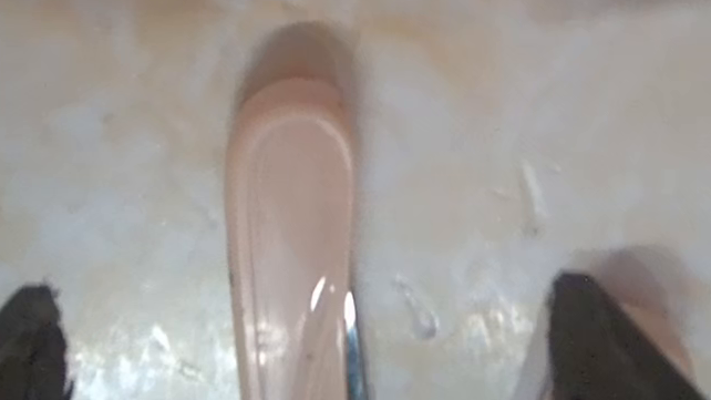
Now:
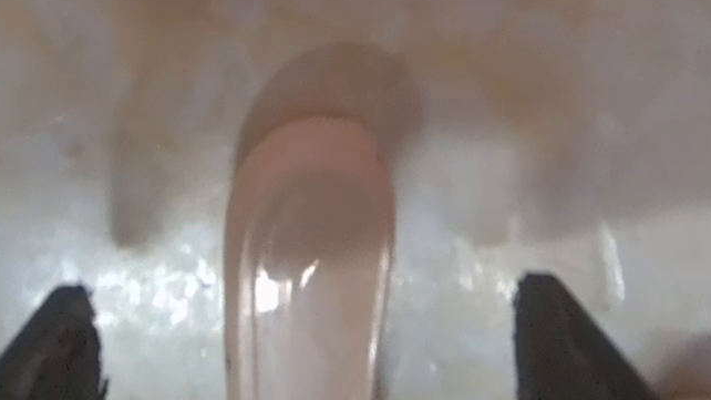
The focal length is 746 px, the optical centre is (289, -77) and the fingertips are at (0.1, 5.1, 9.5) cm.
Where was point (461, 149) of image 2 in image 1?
[408, 101]
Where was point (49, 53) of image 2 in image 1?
[85, 41]
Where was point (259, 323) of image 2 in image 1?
[255, 256]
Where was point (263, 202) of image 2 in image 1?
[255, 152]
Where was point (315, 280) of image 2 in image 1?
[298, 217]
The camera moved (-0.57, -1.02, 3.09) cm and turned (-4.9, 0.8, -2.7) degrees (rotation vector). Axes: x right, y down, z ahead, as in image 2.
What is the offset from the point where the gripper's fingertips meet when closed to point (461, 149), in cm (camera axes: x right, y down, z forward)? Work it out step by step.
Same point in image 1: (408, 101)
Lens distortion: small
With the camera's turn undone = (408, 101) rotated by (4.9, -0.8, 2.7) degrees = (389, 40)
Parallax in y = 40 - 149 = -109 px
Pixels from centre = 40 - (-77) = 117 px
Depth = (focal length × move down - pixels from centre × move ahead) / parallax = (746 × (-1.02) - 117 × 3.09) / (-109) = (-760.92 - 361.53) / (-109) = -1122.45 / (-109) = 10.3 cm
Right of the camera ≈ 2.4 cm
Down from the camera ≈ 2.9 cm
From the fingertips = (right, down, depth) - fingertips = (2.4, 2.9, 10.3) - (0.1, 5.1, 9.5) = (2.3, -2.2, 0.8) cm
Between the fingers? no
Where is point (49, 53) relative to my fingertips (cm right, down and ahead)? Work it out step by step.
Same point in image 1: (85, 41)
Lens distortion: small
With the camera's turn undone = (85, 41) rotated by (4.9, -0.8, 2.7) degrees = (72, -33)
Parallax in y = -33 - 53 = -86 px
Pixels from centre = -33 - (-77) = 44 px
Depth = (focal length × move down - pixels from centre × move ahead) / parallax = (746 × (-1.02) - 44 × 3.09) / (-86) = (-760.92 - 135.96) / (-86) = -896.88 / (-86) = 10.4 cm
Right of the camera = (x - centre x) × depth / focal length = (49 - 289) × 10.4 / 746 = -3.3 cm
Down from the camera = (y - centre y) × depth / focal length = (53 - (-77)) × 10.4 / 746 = 1.8 cm
From the fingertips = (right, down, depth) - fingertips = (-3.3, 1.8, 10.4) - (0.1, 5.1, 9.5) = (-3.4, -3.3, 0.9) cm
Between the fingers? no
